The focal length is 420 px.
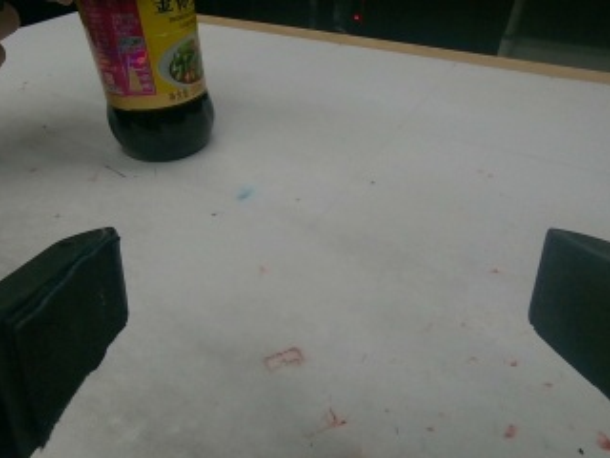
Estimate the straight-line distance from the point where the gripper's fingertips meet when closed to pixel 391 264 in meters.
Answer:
0.086

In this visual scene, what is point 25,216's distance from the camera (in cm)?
21.7

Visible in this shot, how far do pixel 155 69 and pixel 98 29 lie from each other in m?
0.033

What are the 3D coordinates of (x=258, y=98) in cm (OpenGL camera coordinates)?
(-3.8, 10.5, -33.1)

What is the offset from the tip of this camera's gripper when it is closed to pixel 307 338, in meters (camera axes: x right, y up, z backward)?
(-0.004, -0.036, -0.048)

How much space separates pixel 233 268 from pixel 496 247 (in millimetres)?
125

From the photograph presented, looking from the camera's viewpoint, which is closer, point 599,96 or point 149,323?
point 149,323

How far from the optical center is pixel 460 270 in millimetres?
189

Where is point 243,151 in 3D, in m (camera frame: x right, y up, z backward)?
(-0.040, 0.050, -0.267)

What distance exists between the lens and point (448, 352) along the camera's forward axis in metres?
0.157

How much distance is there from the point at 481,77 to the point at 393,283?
270 mm

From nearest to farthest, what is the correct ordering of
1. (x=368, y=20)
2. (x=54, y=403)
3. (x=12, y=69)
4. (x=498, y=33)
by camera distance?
1. (x=54, y=403)
2. (x=12, y=69)
3. (x=498, y=33)
4. (x=368, y=20)

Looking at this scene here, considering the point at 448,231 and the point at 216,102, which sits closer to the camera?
the point at 448,231

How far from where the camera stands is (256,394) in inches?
5.63

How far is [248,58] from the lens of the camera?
1.333ft

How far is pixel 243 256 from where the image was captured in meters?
0.194

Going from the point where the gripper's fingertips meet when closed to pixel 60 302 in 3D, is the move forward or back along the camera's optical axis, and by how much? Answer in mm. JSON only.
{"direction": "back", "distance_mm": 47}

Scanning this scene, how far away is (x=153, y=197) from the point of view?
23.0 centimetres

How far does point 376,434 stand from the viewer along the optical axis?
0.133 m

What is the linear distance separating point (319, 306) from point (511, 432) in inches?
3.11

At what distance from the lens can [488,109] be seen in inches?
12.50

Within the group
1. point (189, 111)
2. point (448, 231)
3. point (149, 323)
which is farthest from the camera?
point (189, 111)

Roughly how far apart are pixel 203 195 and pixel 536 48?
1591mm

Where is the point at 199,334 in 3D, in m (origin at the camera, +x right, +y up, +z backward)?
(-0.042, -0.041, -0.161)

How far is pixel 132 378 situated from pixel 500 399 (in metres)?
0.129

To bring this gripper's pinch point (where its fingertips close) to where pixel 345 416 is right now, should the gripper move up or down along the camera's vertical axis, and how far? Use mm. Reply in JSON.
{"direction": "down", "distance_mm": 56}

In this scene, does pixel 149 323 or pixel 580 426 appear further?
pixel 149 323
